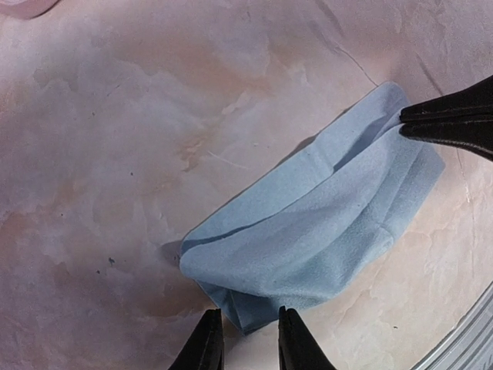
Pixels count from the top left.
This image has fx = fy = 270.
The gap from the gripper tips to the light-blue cloth near <291, 240> is around 34 millimetres.
